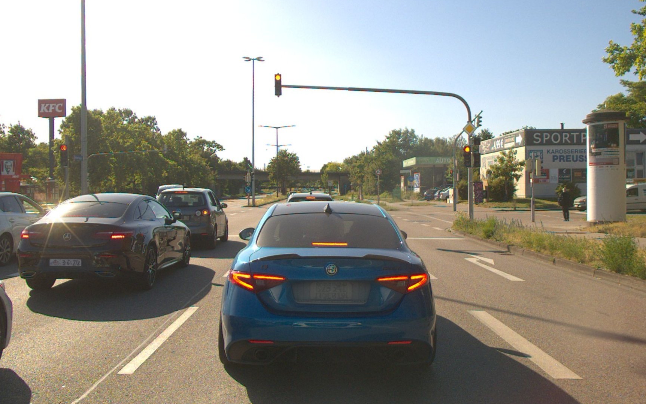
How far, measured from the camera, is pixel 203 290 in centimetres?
931

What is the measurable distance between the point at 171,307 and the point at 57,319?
4.62ft

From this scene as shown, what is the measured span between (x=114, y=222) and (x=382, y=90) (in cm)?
1758

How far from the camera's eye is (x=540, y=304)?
28.2ft

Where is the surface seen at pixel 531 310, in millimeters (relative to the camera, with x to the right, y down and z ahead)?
(2805, 1389, 8130)

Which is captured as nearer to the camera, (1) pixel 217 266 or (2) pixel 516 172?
(1) pixel 217 266

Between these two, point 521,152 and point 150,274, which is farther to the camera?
point 521,152

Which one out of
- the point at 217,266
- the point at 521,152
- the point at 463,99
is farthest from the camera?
the point at 521,152

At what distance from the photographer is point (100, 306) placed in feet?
26.7

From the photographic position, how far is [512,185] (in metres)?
54.6

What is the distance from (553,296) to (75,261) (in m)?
7.08

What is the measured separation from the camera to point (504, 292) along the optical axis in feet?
31.5

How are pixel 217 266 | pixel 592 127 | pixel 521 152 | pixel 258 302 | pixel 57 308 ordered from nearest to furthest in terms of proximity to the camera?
1. pixel 258 302
2. pixel 57 308
3. pixel 217 266
4. pixel 592 127
5. pixel 521 152

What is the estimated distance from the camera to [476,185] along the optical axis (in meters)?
55.7

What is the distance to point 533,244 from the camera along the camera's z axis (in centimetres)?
1602

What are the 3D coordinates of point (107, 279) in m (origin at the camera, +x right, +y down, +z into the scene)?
(-3.04, 1.03, 8.58)

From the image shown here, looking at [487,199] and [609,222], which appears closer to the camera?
[609,222]

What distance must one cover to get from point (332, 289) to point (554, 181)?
55.1 meters

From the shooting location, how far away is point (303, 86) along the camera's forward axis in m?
24.6

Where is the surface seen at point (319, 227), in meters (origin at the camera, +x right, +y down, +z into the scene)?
(-0.03, 0.19, 4.74)

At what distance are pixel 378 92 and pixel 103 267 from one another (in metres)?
17.8

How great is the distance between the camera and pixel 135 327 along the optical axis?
22.5 ft

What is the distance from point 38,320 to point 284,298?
414cm
